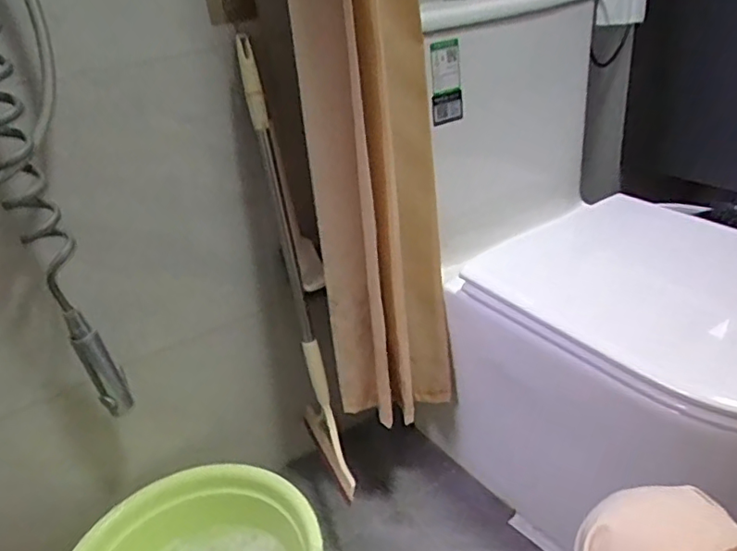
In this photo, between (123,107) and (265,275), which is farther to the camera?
(265,275)

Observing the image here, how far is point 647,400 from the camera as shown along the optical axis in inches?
22.53

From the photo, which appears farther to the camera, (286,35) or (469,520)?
(469,520)

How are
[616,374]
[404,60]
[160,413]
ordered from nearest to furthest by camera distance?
1. [616,374]
2. [404,60]
3. [160,413]

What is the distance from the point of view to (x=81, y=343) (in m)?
0.724

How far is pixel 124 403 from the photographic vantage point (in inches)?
30.76

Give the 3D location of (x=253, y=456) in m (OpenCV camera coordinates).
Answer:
(-0.199, 0.312, 0.970)

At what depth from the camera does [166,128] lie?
0.759 metres

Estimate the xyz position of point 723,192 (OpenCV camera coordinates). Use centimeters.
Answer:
(71.5, -16.7, 113.2)

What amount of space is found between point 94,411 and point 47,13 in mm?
526

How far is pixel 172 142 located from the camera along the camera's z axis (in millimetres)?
773

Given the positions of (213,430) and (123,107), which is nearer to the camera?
(123,107)

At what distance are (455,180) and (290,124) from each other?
2.032 ft

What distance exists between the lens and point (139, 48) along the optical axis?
0.688 meters

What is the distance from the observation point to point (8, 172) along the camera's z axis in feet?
2.050

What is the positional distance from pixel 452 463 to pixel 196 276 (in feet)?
1.816

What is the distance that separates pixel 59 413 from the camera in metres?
0.801

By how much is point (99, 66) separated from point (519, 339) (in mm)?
611

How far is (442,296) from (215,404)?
0.414m

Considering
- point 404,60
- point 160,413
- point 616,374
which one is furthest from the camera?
point 160,413

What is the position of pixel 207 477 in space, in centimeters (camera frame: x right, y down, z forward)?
(-24.7, 31.1, 86.6)

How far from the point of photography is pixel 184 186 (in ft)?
2.652

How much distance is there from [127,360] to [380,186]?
45.4 centimetres
